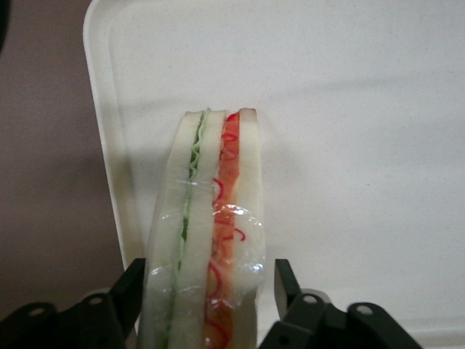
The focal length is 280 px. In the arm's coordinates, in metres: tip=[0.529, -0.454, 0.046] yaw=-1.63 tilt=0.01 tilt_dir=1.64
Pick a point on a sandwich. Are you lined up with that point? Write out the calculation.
Sandwich: at (211, 241)
Where the gripper would land: (213, 268)
Gap right in the picture ≈ 0.002 m
Gap up in the picture ≈ 0.028 m
Picture right, in the arm's axes = (cos(yaw), sin(yaw)) = (cos(-1.63), sin(-1.63)) = (-0.059, -0.998)
Picture up, in the arm's axes = (-sin(yaw), cos(yaw)) = (0.998, -0.059)
Move = gap right × picture right + gap up × picture up = 0.002 × (-0.059, -0.998) + 0.028 × (0.998, -0.059) = (0.028, -0.004) m
New position = tip + move = (0.529, -0.454) + (0.028, -0.004) = (0.557, -0.458) m
Distance to move = √(0.028² + (-0.004)²) = 0.028 m
Lined up (within 0.02 m)? 0.028 ≥ 0.02, so no
